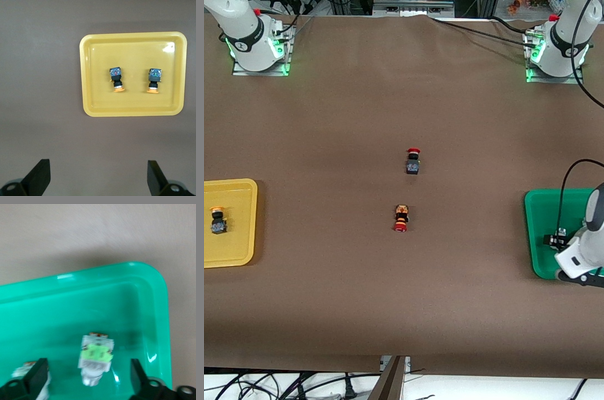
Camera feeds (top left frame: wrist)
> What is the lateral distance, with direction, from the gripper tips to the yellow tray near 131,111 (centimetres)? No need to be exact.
8 cm to the right.
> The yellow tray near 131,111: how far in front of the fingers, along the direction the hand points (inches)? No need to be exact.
Roughly 16 in.
